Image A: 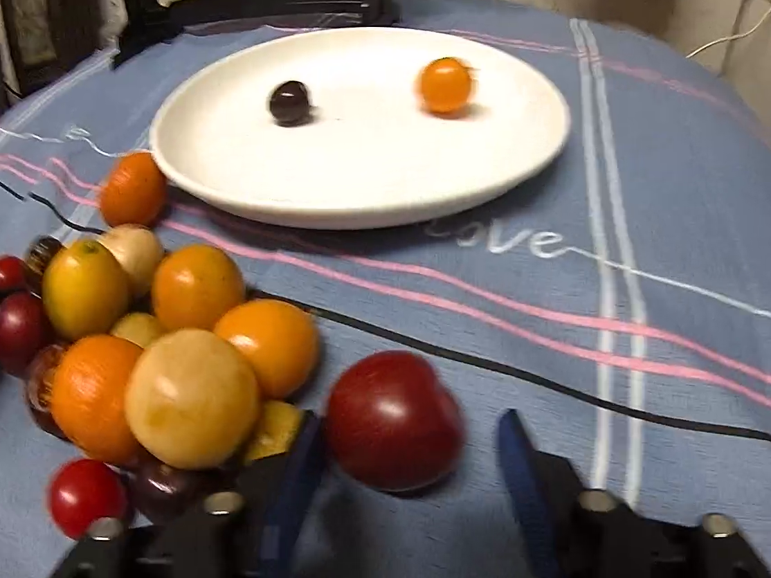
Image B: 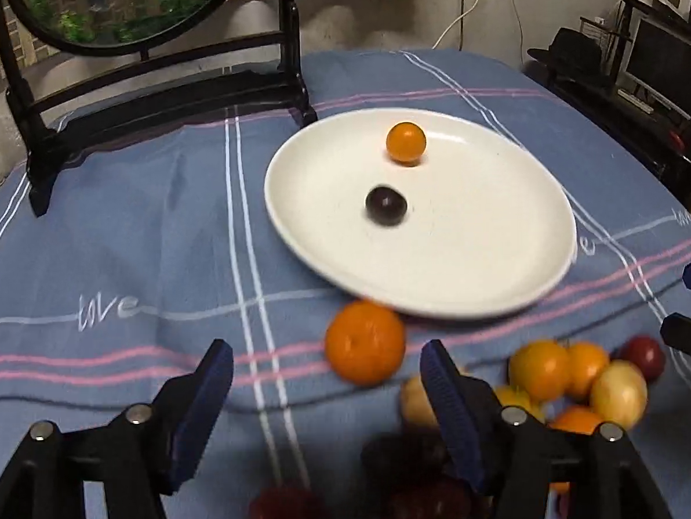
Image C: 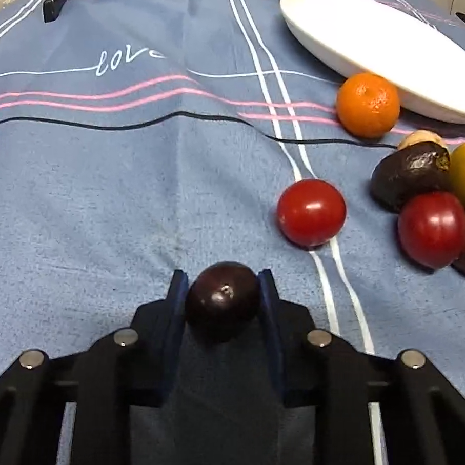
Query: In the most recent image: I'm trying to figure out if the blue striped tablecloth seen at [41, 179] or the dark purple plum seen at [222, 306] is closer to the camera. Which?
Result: the dark purple plum
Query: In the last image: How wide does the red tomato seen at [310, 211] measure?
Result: 3.3 centimeters
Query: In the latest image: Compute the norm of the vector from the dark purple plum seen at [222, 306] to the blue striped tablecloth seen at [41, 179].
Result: 12.5 centimeters
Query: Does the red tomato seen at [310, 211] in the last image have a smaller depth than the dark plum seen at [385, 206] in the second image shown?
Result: yes
